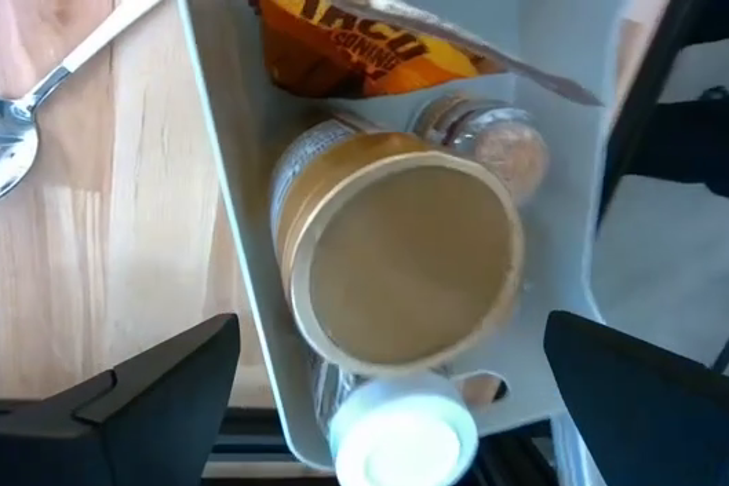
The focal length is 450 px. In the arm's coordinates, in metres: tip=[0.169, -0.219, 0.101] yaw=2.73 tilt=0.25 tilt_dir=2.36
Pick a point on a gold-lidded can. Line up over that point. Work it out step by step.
Gold-lidded can: at (401, 262)
Spot straight below the gripper: (382, 306)
Error right in the picture ≈ 0.005 m
Error up in the picture ≈ 0.012 m
Picture right, in the arm's axes = (cos(yaw), sin(yaw)) = (cos(2.73), sin(2.73)) = (-0.916, 0.400)
Picture up, in the arm's axes = (-sin(yaw), cos(yaw)) = (-0.400, -0.916)
Move = error right × picture right + error up × picture up = 0.005 × (-0.916, 0.400) + 0.012 × (-0.400, -0.916) = (-0.009, -0.009) m
New position = tip + move = (0.169, -0.219) + (-0.009, -0.009) = (0.160, -0.228) m
Distance to move = √((-0.009)² + (-0.009)²) = 0.013 m
Lined up to begin with (within 0.02 m)? 0.013 < 0.02, so yes
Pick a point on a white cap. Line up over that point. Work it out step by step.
White cap: at (401, 439)
Spot straight below the gripper: (382, 306)
Error right in the picture ≈ 0.003 m
Error up in the picture ≈ -0.040 m
Picture right, in the arm's axes = (cos(yaw), sin(yaw)) = (cos(2.73), sin(2.73)) = (-0.916, 0.400)
Picture up, in the arm's axes = (-sin(yaw), cos(yaw)) = (-0.400, -0.916)
Move = error right × picture right + error up × picture up = 0.003 × (-0.916, 0.400) + (-0.040) × (-0.400, -0.916) = (0.013, 0.038) m
New position = tip + move = (0.169, -0.219) + (0.013, 0.038) = (0.182, -0.181) m
Distance to move = √(0.013² + 0.038²) = 0.040 m
Lined up to begin with (within 0.02 m)? 0.040 ≥ 0.02, so no
